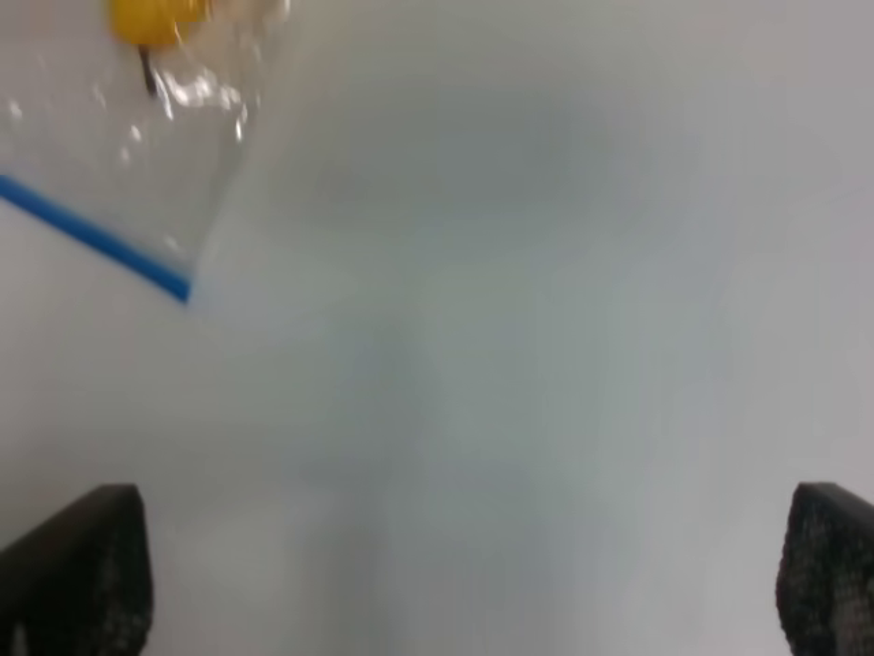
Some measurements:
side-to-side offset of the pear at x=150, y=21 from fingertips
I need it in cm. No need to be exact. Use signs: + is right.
-12
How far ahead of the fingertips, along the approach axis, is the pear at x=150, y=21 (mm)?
304
